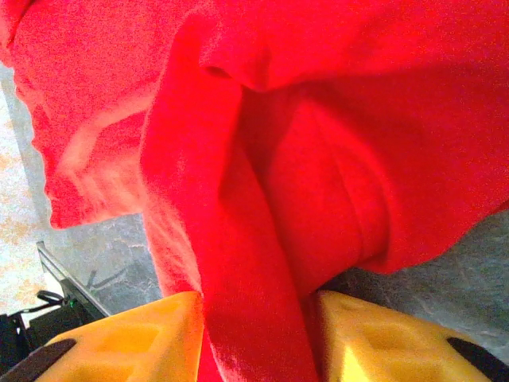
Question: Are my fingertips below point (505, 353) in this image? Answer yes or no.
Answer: no

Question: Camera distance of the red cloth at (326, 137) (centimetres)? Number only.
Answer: 10

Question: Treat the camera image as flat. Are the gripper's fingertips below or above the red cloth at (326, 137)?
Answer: below

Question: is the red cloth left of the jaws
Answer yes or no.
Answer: no

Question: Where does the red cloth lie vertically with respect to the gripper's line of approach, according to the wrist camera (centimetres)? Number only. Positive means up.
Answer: 4

